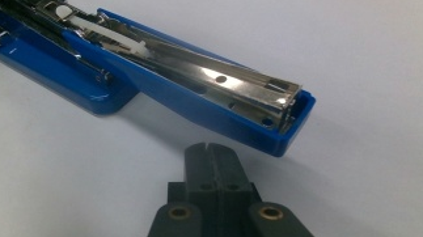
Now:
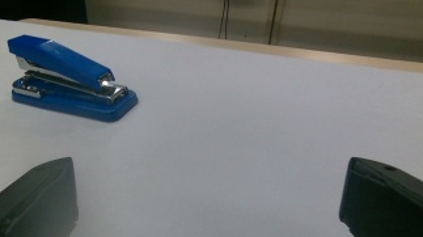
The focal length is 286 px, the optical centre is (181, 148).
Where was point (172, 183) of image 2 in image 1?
out of view
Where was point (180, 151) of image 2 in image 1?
hidden
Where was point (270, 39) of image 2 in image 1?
out of view
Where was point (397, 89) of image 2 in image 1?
out of view
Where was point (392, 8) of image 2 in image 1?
out of view
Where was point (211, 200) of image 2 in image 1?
out of view
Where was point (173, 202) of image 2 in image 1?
out of view
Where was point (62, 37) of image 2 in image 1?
out of view
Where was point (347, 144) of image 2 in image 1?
out of view
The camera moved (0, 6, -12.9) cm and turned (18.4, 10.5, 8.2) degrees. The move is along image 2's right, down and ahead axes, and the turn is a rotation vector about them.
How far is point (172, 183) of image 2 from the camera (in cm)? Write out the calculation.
Same point in image 1: out of view, so can't triangulate
Depth by eye ≈ 20.0 cm
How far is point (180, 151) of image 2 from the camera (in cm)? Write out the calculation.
Same point in image 1: hidden, so can't triangulate
Depth by eye ≈ 22.8 cm
